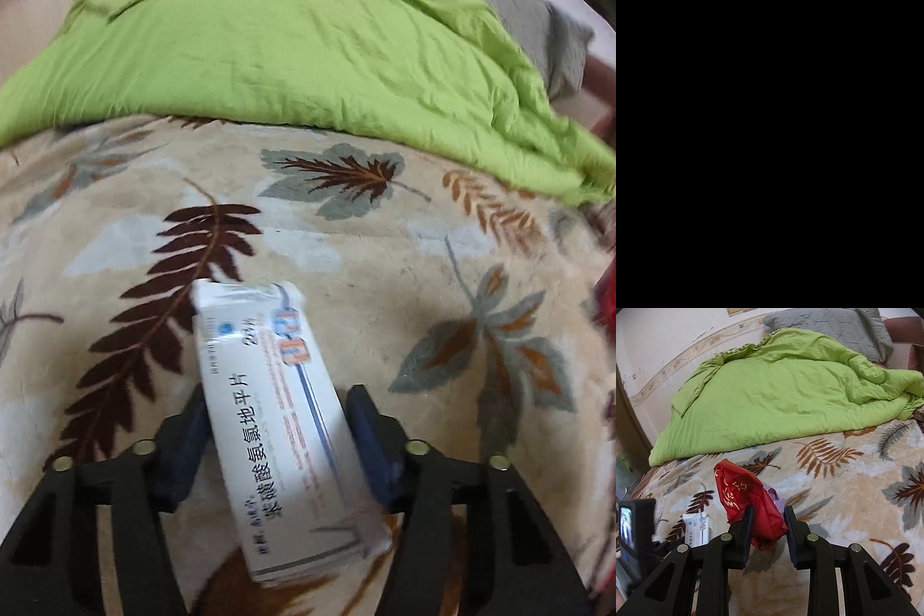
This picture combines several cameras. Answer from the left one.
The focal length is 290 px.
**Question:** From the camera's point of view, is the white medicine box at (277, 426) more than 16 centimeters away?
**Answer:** No

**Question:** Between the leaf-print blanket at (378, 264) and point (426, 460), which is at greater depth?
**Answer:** The leaf-print blanket at (378, 264)

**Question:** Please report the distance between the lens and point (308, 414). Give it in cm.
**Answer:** About 10 centimeters

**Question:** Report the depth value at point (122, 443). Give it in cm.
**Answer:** About 9 centimeters

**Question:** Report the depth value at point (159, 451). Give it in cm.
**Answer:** About 7 centimeters

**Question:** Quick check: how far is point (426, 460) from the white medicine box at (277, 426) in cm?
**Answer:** About 5 centimeters

